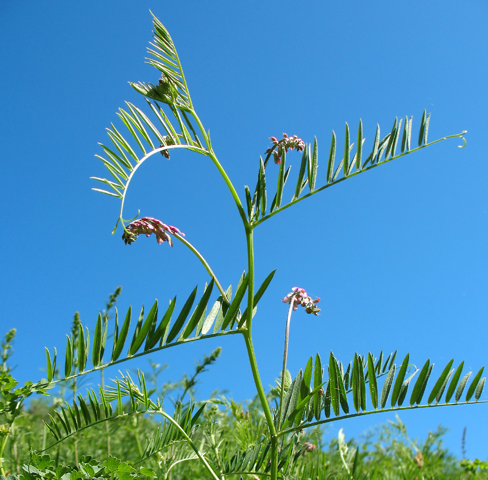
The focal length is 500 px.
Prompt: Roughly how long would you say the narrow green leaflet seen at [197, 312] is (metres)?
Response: Around 0.025 meters

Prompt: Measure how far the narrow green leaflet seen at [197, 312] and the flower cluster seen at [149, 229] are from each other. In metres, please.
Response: Around 0.039 meters

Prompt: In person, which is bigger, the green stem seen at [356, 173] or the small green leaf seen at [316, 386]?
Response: The green stem

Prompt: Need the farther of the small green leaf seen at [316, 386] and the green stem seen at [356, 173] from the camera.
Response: The green stem

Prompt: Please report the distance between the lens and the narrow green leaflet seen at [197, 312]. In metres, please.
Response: Around 0.184 meters

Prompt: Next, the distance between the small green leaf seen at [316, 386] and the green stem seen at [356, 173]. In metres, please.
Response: Around 0.088 meters

